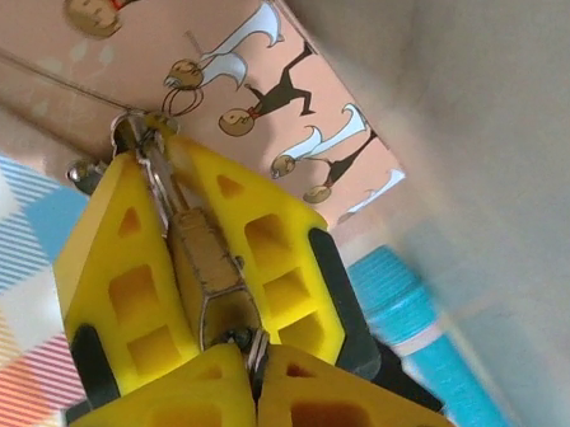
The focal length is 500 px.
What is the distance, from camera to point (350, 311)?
11.8 centimetres

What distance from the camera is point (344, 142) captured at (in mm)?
183

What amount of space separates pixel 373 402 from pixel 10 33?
0.376 feet

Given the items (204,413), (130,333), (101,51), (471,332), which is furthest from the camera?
(471,332)

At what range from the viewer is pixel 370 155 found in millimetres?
194

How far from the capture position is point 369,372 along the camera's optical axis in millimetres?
119

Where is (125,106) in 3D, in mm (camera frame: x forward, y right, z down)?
(141, -47, -31)

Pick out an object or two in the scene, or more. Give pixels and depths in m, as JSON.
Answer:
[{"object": "key", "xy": [251, 348], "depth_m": 0.089}]

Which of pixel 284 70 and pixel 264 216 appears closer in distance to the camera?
pixel 264 216

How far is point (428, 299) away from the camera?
13.82 inches

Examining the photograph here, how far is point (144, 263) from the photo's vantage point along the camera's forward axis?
0.335ft

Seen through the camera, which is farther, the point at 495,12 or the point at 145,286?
the point at 495,12

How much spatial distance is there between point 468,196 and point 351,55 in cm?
9.2

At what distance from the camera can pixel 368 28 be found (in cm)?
22.5

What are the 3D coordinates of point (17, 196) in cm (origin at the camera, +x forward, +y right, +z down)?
(65.7, -36.7, -2.3)

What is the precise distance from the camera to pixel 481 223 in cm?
23.2

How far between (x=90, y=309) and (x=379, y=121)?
0.21m

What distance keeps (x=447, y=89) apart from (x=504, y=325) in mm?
141
